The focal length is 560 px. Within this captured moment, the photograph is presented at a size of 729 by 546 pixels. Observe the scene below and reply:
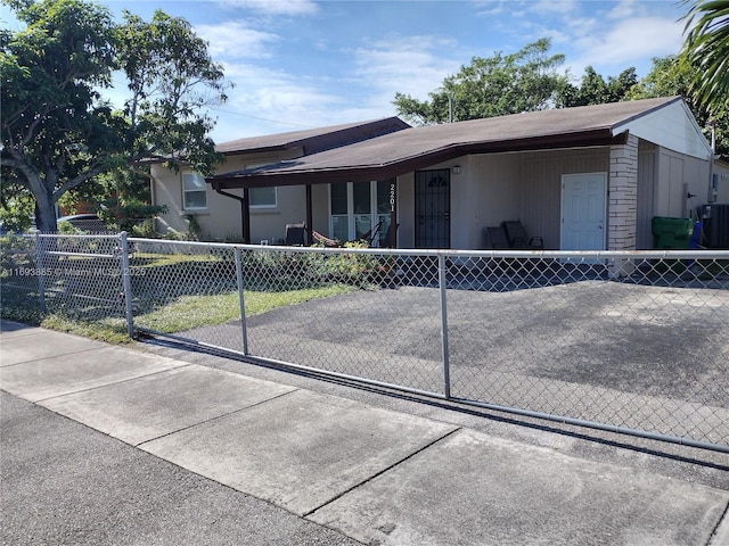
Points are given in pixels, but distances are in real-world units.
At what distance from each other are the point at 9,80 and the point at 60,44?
1.86 m

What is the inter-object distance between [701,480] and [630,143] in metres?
9.38

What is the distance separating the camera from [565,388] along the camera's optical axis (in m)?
4.79

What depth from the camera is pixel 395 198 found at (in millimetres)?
12055

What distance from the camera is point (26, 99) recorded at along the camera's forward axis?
1165 centimetres

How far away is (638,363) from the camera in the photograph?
212 inches

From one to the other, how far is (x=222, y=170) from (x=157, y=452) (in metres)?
16.0

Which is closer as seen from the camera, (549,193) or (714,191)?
(549,193)

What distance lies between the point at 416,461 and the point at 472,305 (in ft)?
17.1

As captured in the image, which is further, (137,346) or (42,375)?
(137,346)

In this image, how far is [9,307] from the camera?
368 inches

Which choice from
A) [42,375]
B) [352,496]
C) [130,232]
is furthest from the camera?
[130,232]

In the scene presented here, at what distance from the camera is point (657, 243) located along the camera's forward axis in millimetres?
12359

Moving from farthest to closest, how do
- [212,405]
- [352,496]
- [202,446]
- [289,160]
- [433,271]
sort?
[289,160]
[433,271]
[212,405]
[202,446]
[352,496]

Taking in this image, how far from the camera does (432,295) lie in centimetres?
952

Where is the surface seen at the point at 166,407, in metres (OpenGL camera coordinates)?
(-1.65, -1.13, -4.68)

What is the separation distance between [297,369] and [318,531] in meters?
2.86

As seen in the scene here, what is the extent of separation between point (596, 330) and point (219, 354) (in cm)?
444

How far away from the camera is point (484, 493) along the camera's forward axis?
3123mm

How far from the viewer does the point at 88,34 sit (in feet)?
41.4

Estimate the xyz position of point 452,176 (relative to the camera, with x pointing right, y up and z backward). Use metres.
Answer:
(2.04, 2.22, -12.91)

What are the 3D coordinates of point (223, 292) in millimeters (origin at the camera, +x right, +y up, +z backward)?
(-2594, -368, -10320)

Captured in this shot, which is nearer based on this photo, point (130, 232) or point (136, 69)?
point (136, 69)
